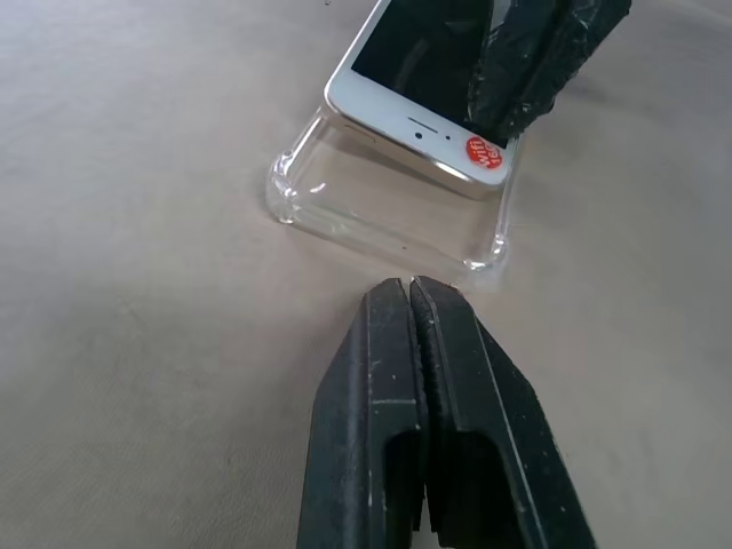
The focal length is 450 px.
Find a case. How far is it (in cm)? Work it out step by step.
Location: (336, 189)
Edge pixels: (269, 173), (507, 216)
Apparent size = sqrt((507 - 269)^2 + (216 - 173)^2) = 242 px
Real size ≈ 6.6 cm
Depth = focal length * real size / apparent size = 450 * 6.6 / 242 = 12.3 cm
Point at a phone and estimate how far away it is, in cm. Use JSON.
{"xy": [397, 88], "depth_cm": 12.3}
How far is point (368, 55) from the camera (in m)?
0.125
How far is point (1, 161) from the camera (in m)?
0.104
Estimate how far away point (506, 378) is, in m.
0.064
